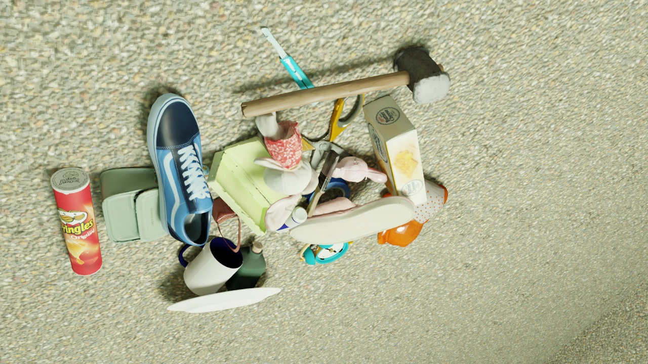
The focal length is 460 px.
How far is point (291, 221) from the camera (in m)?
0.900
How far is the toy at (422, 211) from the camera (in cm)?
103.0
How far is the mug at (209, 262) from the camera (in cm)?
93.2
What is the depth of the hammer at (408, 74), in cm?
72.3
